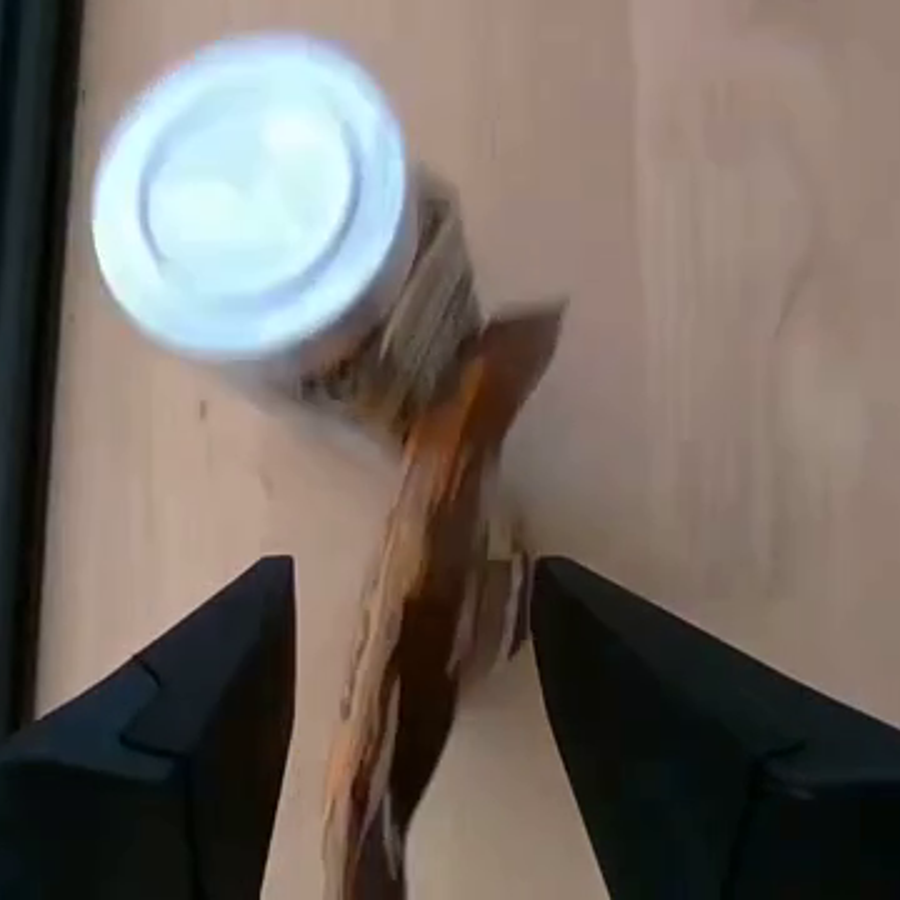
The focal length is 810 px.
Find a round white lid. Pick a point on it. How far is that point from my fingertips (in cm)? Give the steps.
Where the fingertips would meet: at (421, 599), depth ≈ 11.0 cm
Round white lid: at (248, 211), depth ≈ 10.4 cm
Forward = object depth − fingertip depth = 10.4 − 11.0 = -0.6 cm
Right of the fingertips ≈ -2.3 cm
Down from the fingertips ≈ -5.1 cm
Straight-line distance = √(forward² + right² + down²) = √((-0.6)² + (-2.3)² + (-5.1)²) = 5.6 cm
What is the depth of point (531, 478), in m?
0.196
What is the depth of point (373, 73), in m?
0.220
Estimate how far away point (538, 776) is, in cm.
18.7
